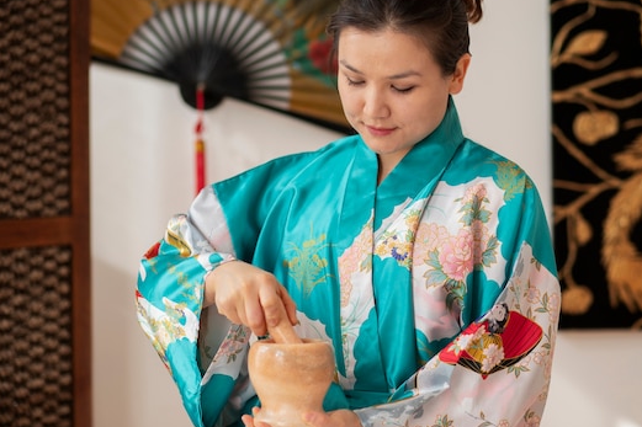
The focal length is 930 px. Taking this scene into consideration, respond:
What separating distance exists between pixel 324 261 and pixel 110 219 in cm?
178

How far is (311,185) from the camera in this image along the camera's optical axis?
1.42 metres

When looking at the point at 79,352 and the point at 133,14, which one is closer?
the point at 79,352

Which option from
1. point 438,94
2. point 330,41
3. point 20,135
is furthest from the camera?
point 330,41

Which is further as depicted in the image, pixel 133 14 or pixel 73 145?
pixel 133 14

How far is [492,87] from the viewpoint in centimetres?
306

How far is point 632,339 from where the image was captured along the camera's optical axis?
3.13 meters

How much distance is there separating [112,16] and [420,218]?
187 cm

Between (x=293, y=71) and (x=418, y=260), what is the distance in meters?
1.79

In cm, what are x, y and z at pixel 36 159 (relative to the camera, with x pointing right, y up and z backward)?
(-71, 14, -232)

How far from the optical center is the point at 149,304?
4.59 ft

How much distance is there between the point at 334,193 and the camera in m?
1.39

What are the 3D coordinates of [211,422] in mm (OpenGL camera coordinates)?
(-164, -314, -1399)

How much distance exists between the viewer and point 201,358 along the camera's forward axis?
1.36 meters

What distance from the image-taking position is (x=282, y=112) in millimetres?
2986

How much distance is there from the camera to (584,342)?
3.12m

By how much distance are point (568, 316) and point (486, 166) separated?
1915 millimetres

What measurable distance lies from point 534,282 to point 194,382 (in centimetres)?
50

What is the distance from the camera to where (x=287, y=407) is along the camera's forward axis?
3.67 feet

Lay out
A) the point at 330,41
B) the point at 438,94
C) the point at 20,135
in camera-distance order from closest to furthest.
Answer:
the point at 438,94 → the point at 20,135 → the point at 330,41

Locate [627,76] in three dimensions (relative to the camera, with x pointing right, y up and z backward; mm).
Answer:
(1015, 452, -3045)

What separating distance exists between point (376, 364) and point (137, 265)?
1810mm

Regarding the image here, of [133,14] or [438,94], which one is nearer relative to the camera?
[438,94]
